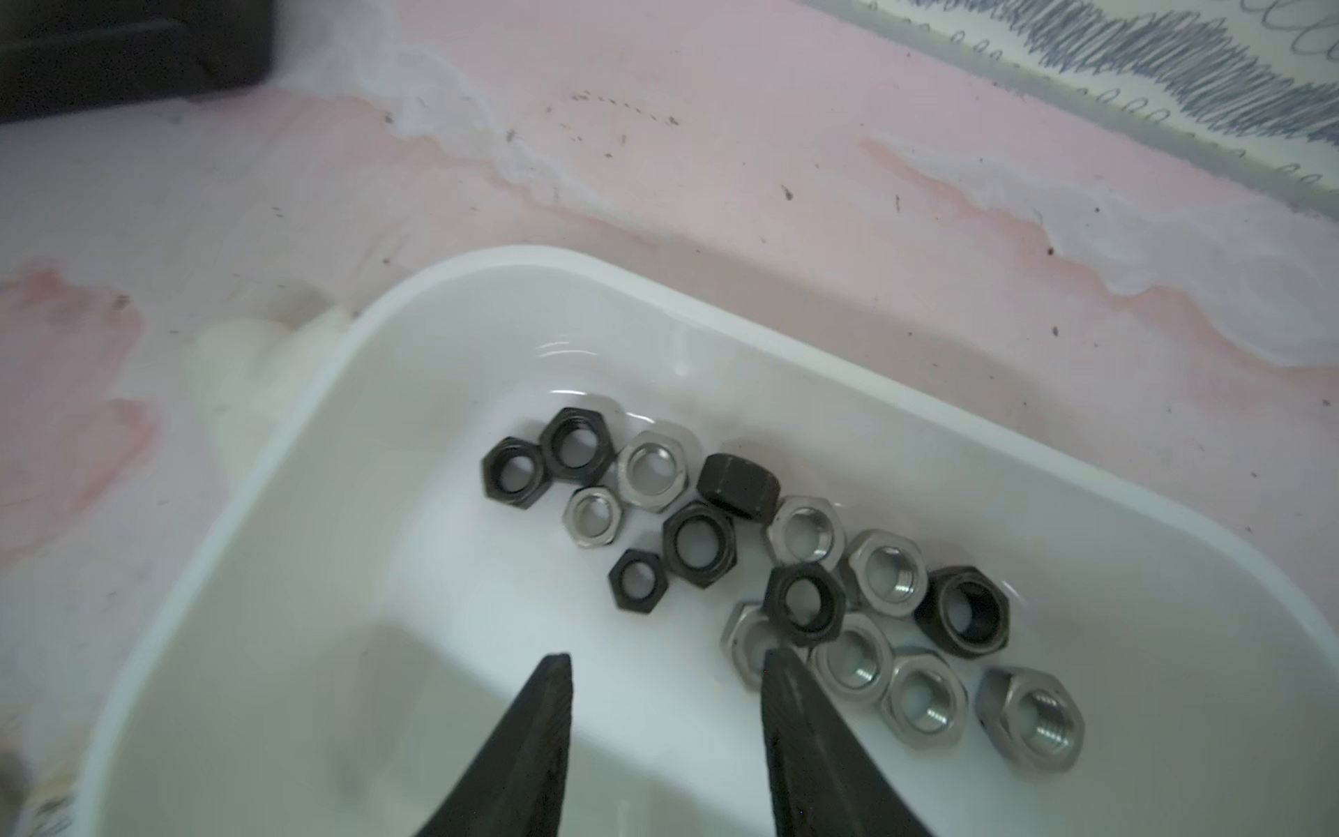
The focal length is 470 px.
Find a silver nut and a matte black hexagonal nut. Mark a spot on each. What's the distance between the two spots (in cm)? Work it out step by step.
Silver nut: pixel (1029, 716), depth ≈ 14.9 cm
Matte black hexagonal nut: pixel (513, 448), depth ≈ 16.1 cm
Difference in the image plane ≈ 18.6 cm
Depth difference = 16.1 - 14.9 = 1.2 cm
Total distance = √(difference in the image plane² + depth difference²) = √(18.6² + 1.2²) = 18.6 cm
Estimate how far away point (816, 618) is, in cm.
14.6
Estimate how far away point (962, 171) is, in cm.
21.6
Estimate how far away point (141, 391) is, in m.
0.176
